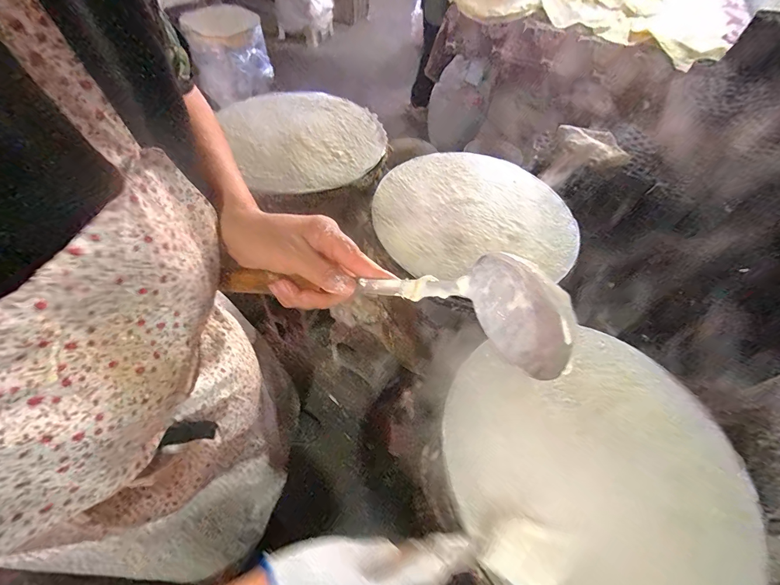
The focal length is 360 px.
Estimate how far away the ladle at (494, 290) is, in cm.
29.8
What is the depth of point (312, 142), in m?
0.792
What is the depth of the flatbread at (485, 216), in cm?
70.7
